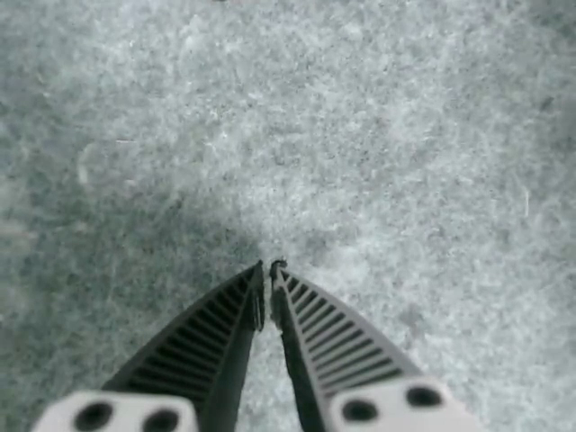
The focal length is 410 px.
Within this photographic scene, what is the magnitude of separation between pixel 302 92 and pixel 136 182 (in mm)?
62

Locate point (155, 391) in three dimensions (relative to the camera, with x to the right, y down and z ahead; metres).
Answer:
(-0.027, 0.035, 0.082)

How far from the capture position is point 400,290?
0.443 feet

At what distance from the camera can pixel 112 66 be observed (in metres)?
0.132

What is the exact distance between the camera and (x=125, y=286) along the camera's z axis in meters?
0.129

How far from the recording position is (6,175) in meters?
0.128

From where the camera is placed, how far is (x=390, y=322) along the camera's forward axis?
5.29 inches

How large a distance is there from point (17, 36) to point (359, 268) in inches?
5.28

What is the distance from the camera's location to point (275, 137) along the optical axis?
0.444ft

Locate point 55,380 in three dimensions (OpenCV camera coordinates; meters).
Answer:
(-0.072, 0.051, 0.126)

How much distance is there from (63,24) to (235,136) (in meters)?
0.066

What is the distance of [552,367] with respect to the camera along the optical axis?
13.7cm

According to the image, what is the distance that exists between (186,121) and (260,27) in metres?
0.040

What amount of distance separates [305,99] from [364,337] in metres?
0.081

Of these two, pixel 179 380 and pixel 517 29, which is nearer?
pixel 179 380

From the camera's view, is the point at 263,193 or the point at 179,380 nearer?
the point at 179,380

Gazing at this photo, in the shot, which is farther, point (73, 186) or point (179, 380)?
point (73, 186)

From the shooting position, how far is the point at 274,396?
0.129m

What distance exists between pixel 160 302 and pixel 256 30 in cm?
9.5

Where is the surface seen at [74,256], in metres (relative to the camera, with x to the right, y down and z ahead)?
(-0.067, 0.013, 0.128)

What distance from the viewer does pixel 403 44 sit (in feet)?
0.460
